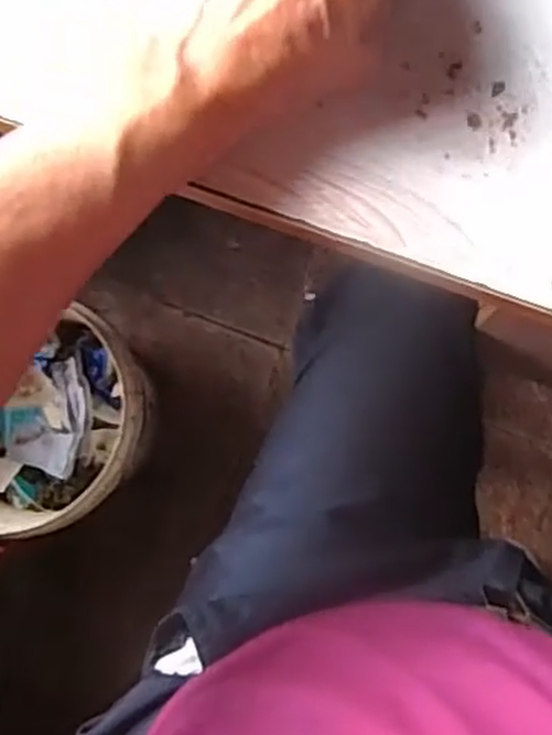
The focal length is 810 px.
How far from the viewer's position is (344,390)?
0.596 metres

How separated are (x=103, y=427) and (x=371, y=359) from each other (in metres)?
0.541

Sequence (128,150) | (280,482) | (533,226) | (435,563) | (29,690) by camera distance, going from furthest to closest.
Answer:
(29,690)
(280,482)
(435,563)
(533,226)
(128,150)

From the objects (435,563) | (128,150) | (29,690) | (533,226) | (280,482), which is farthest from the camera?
(29,690)

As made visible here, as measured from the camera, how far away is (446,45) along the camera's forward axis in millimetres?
376

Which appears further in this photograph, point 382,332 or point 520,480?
point 520,480

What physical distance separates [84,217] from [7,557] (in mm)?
829

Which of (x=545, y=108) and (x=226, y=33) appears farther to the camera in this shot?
(x=545, y=108)

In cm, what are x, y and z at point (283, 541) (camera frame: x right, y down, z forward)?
(0.7, 11.3, 53.7)

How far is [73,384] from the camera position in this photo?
3.438ft

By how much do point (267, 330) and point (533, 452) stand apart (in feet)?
1.347

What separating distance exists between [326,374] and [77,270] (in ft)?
0.963

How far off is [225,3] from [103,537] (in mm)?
899

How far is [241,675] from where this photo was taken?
0.441 meters

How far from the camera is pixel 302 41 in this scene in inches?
12.93

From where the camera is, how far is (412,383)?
0.579 m

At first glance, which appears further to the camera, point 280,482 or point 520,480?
point 520,480

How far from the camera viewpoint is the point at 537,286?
364 millimetres

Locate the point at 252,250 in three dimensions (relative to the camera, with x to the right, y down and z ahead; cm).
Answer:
(-3.0, -16.6, 113.1)

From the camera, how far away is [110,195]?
13.10 inches

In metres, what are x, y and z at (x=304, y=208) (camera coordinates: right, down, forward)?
(0.014, -0.075, 0.376)

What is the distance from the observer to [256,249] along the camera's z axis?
1.131 m

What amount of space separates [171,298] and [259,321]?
13.0 centimetres
